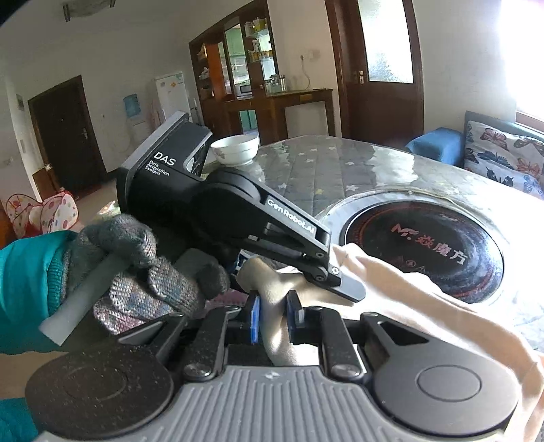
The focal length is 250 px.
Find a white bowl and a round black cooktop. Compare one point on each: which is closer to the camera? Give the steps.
White bowl: at (237, 149), depth ≈ 60.5 cm
Round black cooktop: at (427, 238), depth ≈ 31.0 cm
Depths: 31.0 < 60.5
Closer: round black cooktop
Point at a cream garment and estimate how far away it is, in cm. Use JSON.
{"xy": [408, 298], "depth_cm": 20.7}
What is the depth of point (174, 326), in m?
0.076
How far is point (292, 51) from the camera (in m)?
2.211
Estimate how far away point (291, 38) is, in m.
2.101
